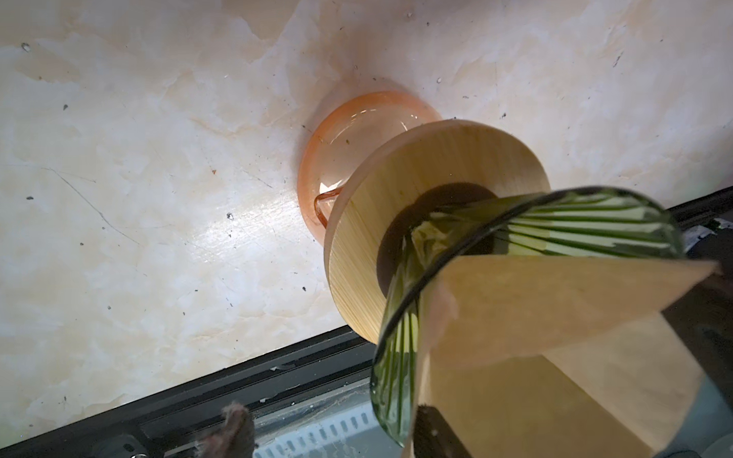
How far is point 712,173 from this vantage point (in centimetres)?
32.4

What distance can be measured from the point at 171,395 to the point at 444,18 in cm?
32.5

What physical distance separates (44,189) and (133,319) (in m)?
0.097

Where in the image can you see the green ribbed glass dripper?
[579, 221]

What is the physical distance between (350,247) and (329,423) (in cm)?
26.0

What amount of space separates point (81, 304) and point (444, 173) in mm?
246

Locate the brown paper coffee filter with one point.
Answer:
[551, 316]

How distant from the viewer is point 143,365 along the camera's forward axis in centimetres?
24.7

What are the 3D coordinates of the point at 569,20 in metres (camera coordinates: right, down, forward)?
(0.122, -0.119, 0.228)

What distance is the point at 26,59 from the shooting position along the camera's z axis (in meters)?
0.154

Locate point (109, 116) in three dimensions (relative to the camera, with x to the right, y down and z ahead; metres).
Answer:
(-0.141, -0.057, 0.174)

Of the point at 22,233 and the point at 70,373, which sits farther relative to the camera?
the point at 70,373

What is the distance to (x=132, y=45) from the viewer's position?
16.5 cm

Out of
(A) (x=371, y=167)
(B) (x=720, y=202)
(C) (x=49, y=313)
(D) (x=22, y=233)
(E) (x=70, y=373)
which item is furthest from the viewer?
(B) (x=720, y=202)

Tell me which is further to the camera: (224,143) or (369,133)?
(369,133)

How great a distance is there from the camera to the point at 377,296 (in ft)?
0.488

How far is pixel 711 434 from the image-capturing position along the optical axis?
1.852 feet

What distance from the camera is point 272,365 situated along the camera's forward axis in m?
0.281

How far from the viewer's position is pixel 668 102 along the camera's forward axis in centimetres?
27.7

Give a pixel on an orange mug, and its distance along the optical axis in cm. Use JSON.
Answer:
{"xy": [344, 129], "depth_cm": 21.2}
